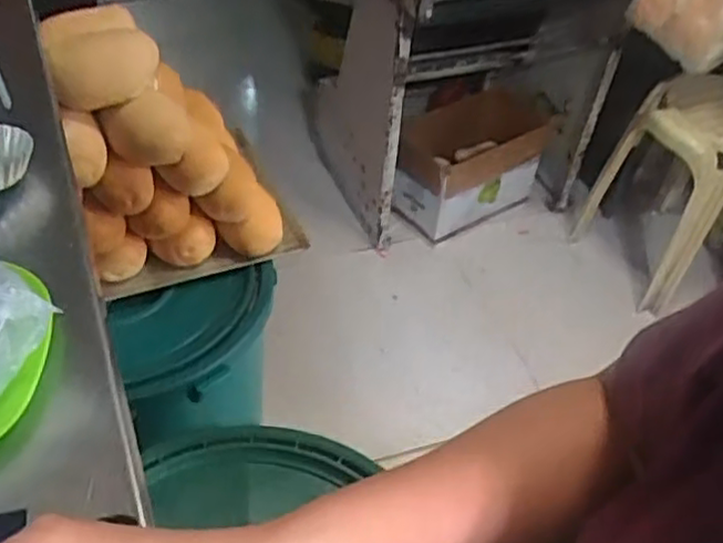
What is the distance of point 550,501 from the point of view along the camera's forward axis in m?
0.30

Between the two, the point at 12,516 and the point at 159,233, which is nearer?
the point at 12,516

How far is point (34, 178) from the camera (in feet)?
2.14

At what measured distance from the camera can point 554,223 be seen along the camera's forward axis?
1.85 metres

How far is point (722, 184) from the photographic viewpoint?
4.873 feet

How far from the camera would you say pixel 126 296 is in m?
0.99

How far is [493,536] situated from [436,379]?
167.0 centimetres

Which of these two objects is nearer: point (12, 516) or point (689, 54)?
point (12, 516)

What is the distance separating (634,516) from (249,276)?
85.9cm

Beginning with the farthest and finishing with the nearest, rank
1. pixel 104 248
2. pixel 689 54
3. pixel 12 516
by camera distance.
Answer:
pixel 689 54 > pixel 104 248 > pixel 12 516

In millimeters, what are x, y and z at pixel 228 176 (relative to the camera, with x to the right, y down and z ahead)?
(-175, -116, 971)

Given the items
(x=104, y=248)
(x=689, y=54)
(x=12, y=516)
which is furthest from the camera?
(x=689, y=54)

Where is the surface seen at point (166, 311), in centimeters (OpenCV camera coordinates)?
(-27.9, 6.1, 103.3)

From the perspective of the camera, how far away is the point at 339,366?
5.974ft

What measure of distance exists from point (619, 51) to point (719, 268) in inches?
20.69

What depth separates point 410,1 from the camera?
1.27m

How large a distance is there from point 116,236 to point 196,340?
0.622ft

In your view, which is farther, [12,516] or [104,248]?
[104,248]

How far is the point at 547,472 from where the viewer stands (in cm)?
30.9

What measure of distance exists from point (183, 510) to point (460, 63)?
51.16 inches

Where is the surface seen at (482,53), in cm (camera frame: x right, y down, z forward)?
(25.7, -46.6, 175.4)

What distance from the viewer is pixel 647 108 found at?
1567 millimetres
